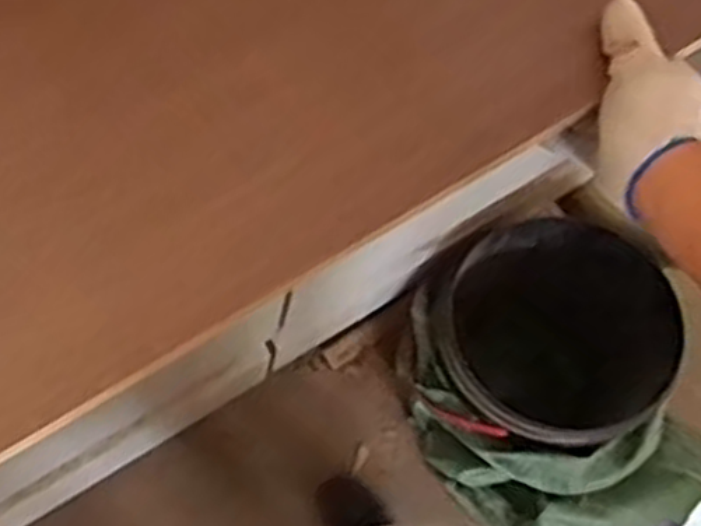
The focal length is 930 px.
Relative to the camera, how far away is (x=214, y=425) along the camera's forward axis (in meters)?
1.61

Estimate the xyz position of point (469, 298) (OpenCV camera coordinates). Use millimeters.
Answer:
(198, 66, 1692)

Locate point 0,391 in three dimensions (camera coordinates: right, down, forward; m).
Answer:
(-0.232, 0.084, 0.583)

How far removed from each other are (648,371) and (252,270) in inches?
44.59

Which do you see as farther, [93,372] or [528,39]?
[528,39]

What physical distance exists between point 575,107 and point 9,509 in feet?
2.73

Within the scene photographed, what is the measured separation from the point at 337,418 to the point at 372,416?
0.06 metres

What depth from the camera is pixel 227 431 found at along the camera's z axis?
5.306 feet

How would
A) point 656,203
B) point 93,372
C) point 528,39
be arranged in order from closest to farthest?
point 93,372, point 656,203, point 528,39

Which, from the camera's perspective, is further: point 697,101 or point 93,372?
point 697,101

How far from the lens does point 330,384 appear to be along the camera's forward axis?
67.50 inches

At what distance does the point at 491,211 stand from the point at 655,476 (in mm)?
564

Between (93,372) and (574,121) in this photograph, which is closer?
(93,372)

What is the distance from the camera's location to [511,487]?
1.60 m

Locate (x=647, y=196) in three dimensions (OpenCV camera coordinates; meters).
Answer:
(0.198, -0.043, 0.701)

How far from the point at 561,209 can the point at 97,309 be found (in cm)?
101.9

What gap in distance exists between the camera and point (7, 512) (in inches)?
44.50

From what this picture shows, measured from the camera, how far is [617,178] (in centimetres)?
74.1

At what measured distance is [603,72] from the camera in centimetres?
76.2

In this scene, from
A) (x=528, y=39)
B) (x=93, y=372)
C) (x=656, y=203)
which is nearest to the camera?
(x=93, y=372)

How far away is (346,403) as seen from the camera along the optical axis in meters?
1.71

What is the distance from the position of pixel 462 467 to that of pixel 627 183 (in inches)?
36.57

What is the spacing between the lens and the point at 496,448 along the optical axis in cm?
143.1
